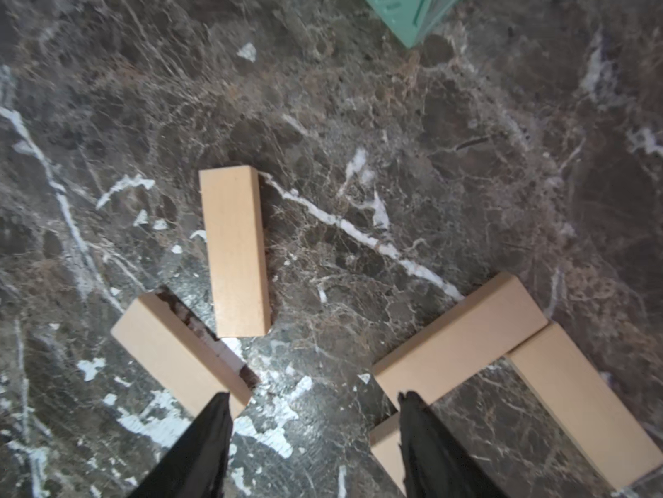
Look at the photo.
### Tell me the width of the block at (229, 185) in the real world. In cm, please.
3.2

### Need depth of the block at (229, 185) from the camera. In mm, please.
152

